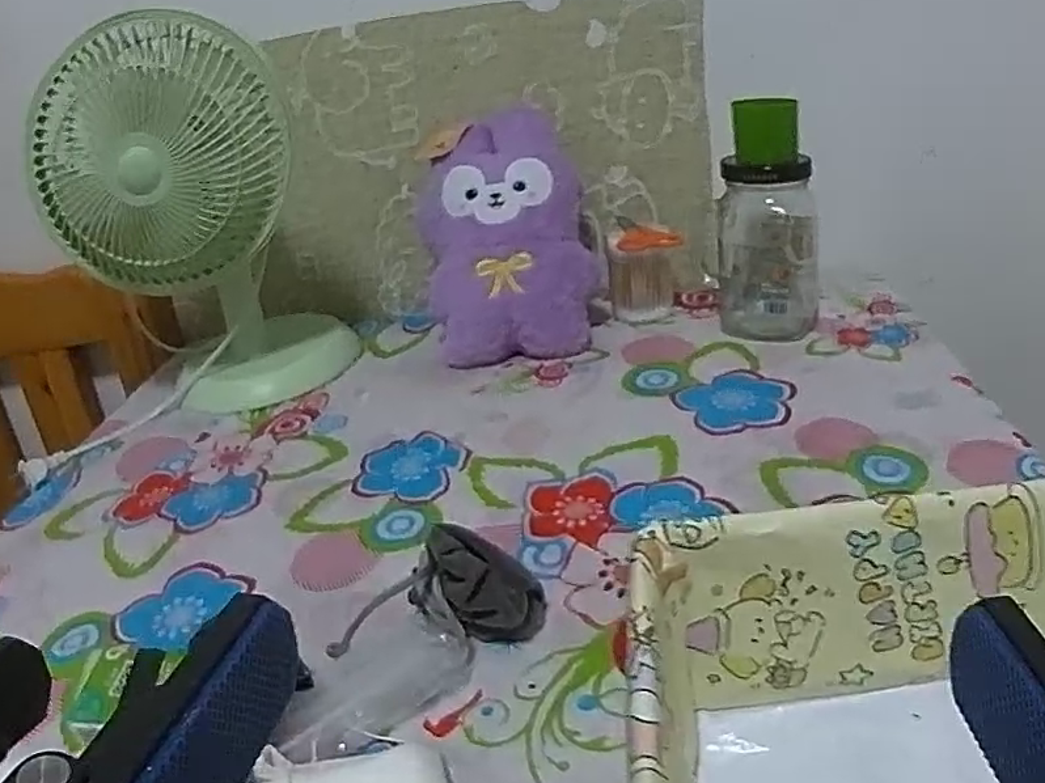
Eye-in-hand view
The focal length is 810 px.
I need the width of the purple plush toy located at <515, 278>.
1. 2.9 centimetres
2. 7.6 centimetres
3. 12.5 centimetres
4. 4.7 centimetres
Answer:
3
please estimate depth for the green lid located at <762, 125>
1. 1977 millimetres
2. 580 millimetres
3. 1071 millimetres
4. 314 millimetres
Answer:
2
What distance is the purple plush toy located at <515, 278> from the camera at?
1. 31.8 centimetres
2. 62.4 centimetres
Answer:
2
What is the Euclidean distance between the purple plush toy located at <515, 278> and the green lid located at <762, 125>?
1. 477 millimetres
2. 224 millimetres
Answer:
2
